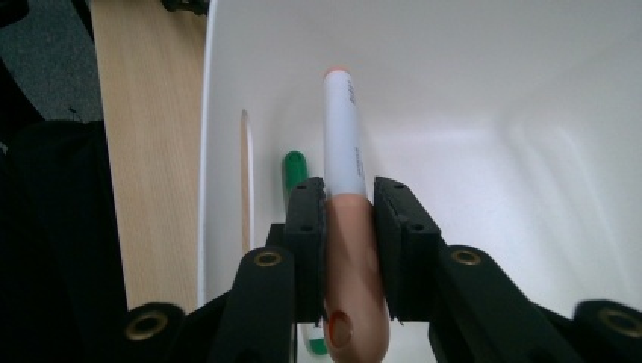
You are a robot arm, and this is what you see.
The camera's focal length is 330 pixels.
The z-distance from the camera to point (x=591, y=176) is 0.243 m.
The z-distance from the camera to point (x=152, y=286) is 0.220 m.
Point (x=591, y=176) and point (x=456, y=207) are 0.104 m apart.
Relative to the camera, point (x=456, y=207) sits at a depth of 0.241 m.
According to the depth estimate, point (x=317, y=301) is 0.075 m from the camera.
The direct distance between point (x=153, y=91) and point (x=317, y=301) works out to 0.262 m.
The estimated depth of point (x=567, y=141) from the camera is 0.251 m.
